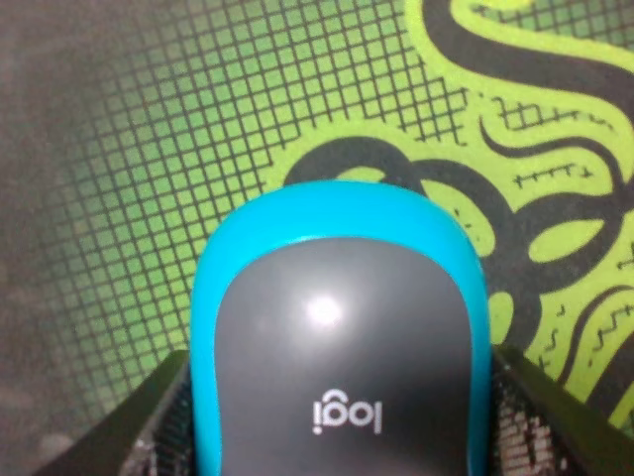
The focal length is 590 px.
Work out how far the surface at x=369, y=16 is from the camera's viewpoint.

About 12.5 cm

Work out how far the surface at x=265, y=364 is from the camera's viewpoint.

About 9.2 cm

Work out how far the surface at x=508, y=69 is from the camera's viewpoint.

About 12.8 cm

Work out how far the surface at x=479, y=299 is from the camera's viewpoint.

About 10.0 cm

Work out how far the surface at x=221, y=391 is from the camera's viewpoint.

About 9.5 cm

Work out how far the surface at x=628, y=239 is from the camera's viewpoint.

About 13.8 cm

